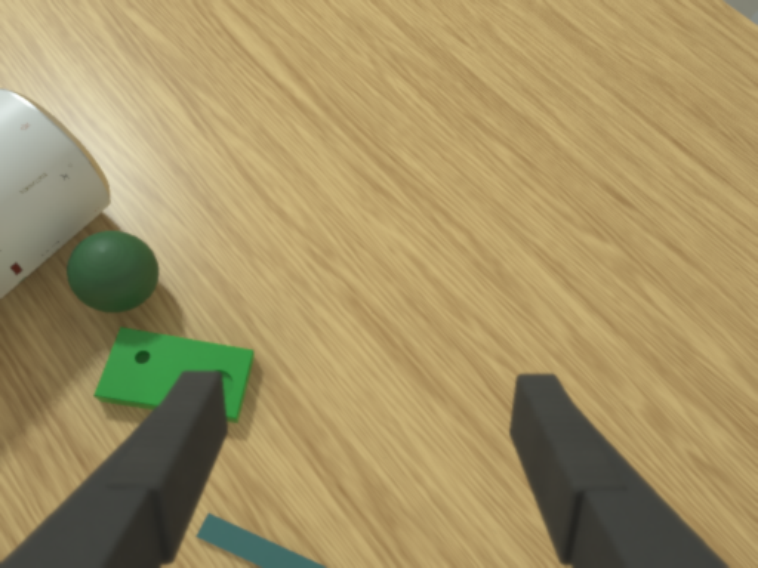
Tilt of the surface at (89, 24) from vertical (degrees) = 90
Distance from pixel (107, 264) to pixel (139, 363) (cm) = 5.2
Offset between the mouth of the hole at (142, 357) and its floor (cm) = 0.5
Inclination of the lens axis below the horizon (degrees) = 61
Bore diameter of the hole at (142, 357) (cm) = 0.7
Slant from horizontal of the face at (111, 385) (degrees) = 0
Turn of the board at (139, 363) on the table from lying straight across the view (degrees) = 7
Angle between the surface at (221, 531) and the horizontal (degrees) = 0
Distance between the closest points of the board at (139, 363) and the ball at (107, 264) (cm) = 0.7
